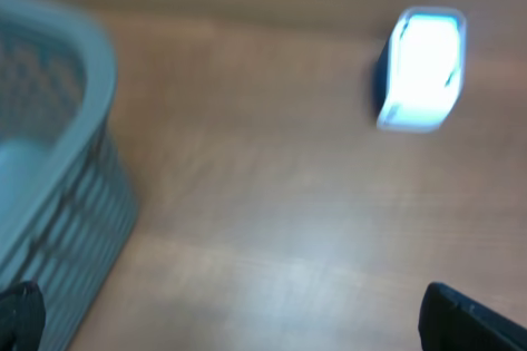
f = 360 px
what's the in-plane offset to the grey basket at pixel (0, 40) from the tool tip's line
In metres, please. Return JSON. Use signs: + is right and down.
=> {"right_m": -0.183, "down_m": -0.042}
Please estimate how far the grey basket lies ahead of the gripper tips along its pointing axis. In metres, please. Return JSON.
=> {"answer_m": 0.238}
